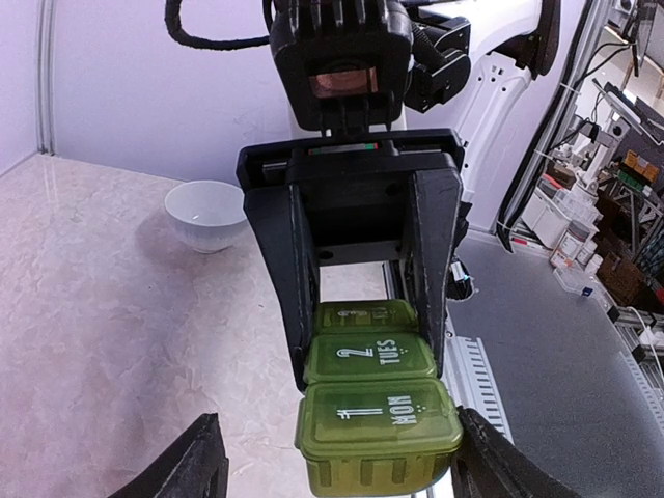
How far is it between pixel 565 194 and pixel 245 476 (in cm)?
87.6

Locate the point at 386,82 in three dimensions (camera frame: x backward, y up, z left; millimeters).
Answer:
(-95, 47, -15)

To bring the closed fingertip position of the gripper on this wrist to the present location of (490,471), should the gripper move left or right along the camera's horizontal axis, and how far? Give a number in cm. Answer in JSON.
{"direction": "right", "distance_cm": 3.3}

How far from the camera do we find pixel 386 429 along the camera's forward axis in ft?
0.27

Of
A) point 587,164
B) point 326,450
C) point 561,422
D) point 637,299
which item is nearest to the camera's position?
point 326,450

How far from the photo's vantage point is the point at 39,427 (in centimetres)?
21.9

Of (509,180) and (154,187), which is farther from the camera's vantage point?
(509,180)

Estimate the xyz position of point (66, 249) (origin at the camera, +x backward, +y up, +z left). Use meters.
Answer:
(-0.396, 0.000, 0.352)

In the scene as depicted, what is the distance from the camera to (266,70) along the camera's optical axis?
0.58m

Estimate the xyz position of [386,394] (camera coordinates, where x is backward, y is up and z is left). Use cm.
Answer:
(-9.4, -4.0, -1.4)

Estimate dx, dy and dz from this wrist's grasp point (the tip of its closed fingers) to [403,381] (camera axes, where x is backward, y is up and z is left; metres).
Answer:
(-0.005, 0.013, -0.019)

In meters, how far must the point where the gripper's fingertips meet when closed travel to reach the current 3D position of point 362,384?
0.01

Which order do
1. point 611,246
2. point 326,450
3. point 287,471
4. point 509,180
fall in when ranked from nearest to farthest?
point 326,450, point 287,471, point 509,180, point 611,246

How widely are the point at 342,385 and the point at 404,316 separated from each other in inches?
1.77

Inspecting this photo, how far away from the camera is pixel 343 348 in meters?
0.12

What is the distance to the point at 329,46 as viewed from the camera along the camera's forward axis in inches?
3.04

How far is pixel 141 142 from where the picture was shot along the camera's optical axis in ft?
2.12

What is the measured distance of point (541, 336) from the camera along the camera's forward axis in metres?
0.50

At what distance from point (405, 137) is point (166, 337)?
0.32 metres

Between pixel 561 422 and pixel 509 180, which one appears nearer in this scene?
pixel 561 422

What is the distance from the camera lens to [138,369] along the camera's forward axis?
306mm

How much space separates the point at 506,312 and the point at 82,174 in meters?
0.76

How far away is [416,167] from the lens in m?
0.14

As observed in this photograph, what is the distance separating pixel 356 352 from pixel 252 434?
233 millimetres

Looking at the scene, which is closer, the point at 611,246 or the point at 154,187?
the point at 154,187

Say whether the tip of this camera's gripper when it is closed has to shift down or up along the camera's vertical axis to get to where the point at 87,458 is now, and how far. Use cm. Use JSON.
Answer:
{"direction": "down", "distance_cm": 12.1}

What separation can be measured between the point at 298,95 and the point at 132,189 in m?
0.56
